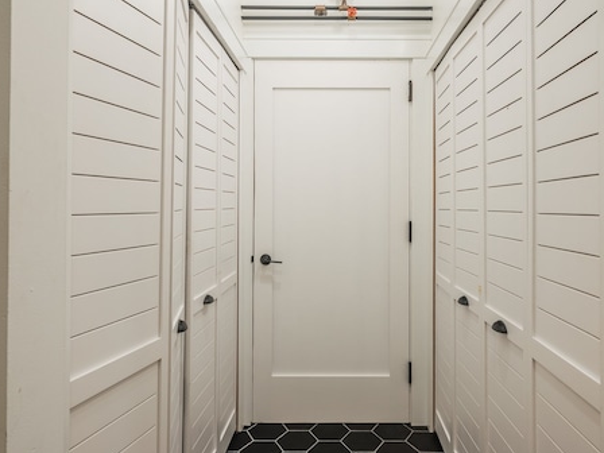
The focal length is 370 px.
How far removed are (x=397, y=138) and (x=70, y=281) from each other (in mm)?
1779

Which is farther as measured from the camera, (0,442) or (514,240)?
(514,240)

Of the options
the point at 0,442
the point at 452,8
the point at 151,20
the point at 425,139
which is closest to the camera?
the point at 0,442

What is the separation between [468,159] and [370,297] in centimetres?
100

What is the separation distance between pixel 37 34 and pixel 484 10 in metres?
1.38

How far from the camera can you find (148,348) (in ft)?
3.57

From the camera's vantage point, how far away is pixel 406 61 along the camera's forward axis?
213 centimetres

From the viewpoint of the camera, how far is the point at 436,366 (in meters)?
2.05

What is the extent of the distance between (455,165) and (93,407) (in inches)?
62.1

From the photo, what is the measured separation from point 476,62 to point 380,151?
2.63ft

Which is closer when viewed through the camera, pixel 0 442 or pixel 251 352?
pixel 0 442

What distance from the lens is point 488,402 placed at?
1343 mm

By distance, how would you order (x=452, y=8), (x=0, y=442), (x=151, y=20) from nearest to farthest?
(x=0, y=442)
(x=151, y=20)
(x=452, y=8)

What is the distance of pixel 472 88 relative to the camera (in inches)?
57.0

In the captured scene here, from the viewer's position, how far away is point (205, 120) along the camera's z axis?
1.61 metres

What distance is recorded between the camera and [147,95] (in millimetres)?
1055

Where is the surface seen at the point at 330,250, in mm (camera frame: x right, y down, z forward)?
(177, 135, 2181)

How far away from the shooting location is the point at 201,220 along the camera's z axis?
5.18ft

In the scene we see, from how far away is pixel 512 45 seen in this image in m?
1.11

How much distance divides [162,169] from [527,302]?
1127 mm

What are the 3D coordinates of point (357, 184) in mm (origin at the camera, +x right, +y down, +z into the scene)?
(333, -250, 2155)

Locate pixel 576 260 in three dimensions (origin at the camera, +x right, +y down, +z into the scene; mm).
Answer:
(630, 78, 819)

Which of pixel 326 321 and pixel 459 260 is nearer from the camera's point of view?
pixel 459 260
